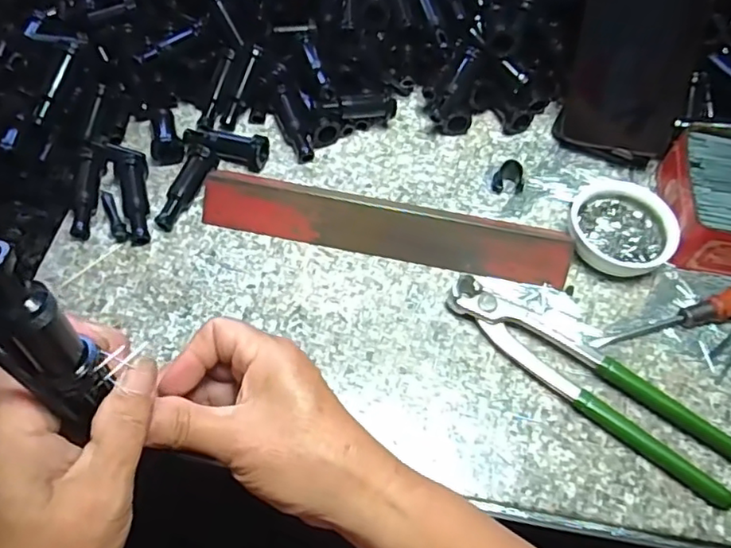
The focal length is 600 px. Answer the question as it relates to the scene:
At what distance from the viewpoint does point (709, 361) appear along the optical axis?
39.9 centimetres

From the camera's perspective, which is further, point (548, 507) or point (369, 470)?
point (548, 507)

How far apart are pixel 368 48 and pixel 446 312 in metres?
0.23

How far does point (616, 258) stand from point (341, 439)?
0.26m

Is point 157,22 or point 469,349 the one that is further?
point 157,22

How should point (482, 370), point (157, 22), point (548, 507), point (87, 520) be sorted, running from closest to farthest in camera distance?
point (87, 520) → point (548, 507) → point (482, 370) → point (157, 22)

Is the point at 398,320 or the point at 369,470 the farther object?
the point at 398,320

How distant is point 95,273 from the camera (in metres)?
0.41

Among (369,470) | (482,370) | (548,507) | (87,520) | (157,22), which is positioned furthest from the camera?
(157,22)

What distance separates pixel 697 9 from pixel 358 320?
0.32 metres

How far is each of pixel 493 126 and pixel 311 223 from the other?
18.5 cm

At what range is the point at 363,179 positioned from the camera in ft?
1.53

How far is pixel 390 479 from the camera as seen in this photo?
265mm

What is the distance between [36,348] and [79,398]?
2.6 centimetres

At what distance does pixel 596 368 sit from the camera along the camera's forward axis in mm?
385

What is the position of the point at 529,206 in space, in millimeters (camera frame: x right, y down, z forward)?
(126, -52, 460)

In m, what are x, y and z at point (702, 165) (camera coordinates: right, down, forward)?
(0.250, -0.081, 0.443)

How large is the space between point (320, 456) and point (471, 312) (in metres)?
0.17

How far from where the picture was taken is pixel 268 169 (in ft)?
1.53

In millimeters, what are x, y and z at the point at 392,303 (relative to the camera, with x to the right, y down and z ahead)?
(18, 20, 409)

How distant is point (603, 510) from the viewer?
0.35m

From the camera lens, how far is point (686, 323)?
0.41 meters

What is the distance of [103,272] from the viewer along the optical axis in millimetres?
412
